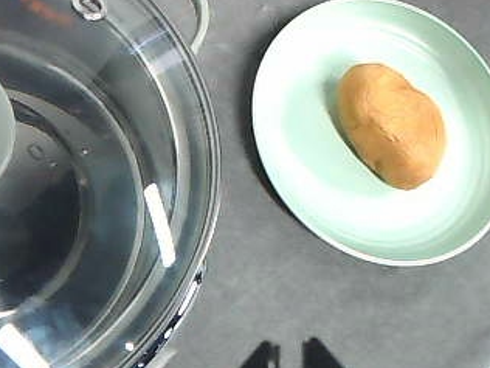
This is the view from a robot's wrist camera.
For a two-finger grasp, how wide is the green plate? 202 millimetres
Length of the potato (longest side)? 90 millimetres
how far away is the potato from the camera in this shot 475 millimetres
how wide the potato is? 61 millimetres
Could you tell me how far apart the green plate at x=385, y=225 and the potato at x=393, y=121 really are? 75 millimetres
